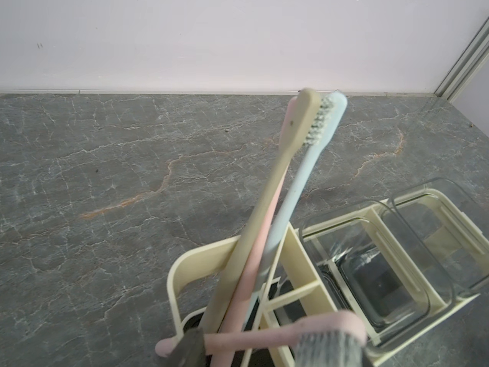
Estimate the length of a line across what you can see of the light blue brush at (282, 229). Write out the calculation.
Actual size ≈ 10.7 cm
Opposite edges: (251, 307), (338, 91)
Size in the image = sqrt((338 - 251)^2 + (307 - 91)^2) = 233 px
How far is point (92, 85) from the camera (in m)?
0.378
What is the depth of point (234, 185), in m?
0.308
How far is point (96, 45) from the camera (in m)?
0.347
